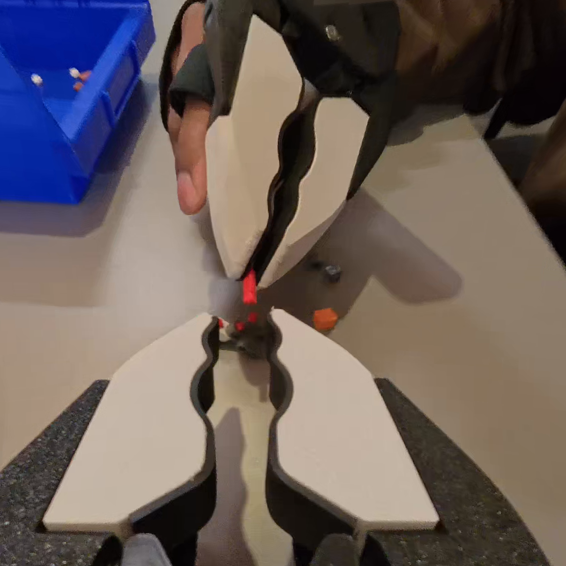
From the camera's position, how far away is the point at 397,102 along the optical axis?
0.35 m

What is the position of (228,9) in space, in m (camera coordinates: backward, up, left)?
(-0.148, 0.092, 0.021)

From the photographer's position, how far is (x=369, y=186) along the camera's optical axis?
0.30 metres

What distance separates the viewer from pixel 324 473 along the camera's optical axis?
0.07 m

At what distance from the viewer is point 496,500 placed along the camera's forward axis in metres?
0.07

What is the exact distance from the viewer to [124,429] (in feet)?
0.24

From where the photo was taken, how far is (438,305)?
0.23 m

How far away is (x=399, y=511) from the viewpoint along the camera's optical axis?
2.42 inches

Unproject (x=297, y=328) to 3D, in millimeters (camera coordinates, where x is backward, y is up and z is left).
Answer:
(-115, -15, -4)

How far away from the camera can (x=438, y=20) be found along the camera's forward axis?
0.31 meters

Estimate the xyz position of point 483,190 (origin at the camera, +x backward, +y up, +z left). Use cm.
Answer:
(-30.2, 6.0, -14.0)

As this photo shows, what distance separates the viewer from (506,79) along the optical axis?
0.36 m
